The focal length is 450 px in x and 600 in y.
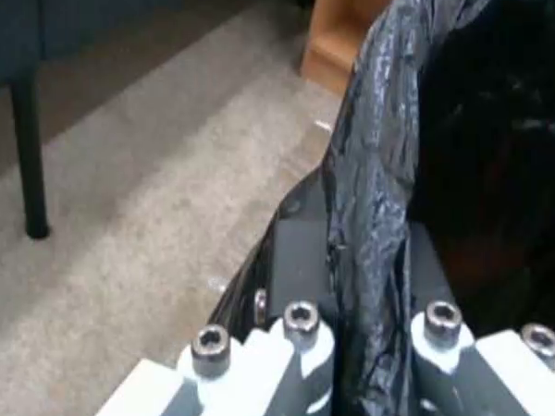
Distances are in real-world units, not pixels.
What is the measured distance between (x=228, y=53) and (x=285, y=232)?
95.4cm

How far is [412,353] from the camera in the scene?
8.7 cm

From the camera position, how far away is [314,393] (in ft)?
0.29

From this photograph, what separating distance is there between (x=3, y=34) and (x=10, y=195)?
0.26 m

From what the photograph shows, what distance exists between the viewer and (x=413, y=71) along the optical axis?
0.12 metres

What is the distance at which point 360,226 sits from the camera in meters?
0.10

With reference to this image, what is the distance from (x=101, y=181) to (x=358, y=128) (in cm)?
63.6

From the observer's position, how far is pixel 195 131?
2.667 ft

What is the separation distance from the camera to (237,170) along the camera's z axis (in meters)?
0.78

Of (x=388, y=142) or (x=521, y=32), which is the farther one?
(x=521, y=32)

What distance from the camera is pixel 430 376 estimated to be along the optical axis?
0.278 feet

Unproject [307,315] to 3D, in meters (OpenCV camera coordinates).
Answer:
(0.006, 0.017, 0.092)

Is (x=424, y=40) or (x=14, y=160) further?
(x=14, y=160)

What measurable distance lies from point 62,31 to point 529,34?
467 millimetres

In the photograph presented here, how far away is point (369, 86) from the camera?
114 mm

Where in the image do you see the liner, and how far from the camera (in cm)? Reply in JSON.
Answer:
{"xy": [375, 268], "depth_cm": 9.5}

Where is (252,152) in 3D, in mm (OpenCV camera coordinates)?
(-43, -74, 816)

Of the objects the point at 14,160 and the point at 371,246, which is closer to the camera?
the point at 371,246
